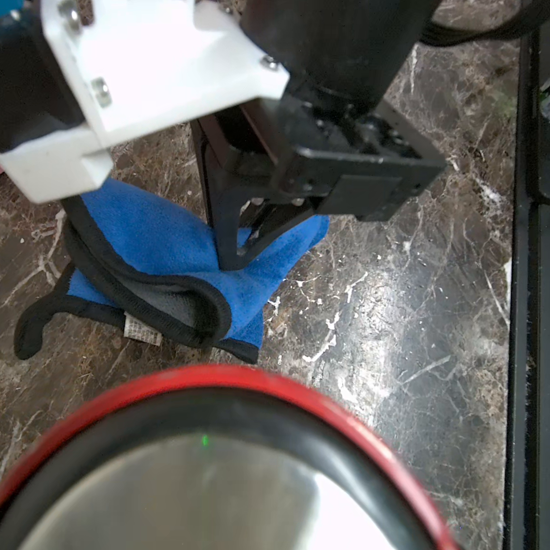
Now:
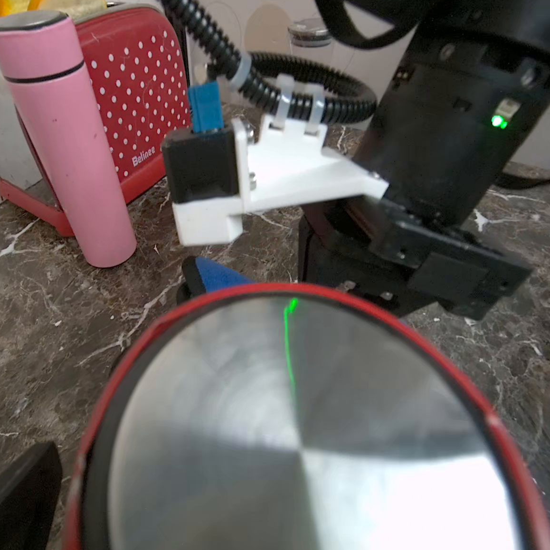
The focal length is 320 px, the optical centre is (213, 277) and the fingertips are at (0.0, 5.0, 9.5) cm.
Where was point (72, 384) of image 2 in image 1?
[6, 327]
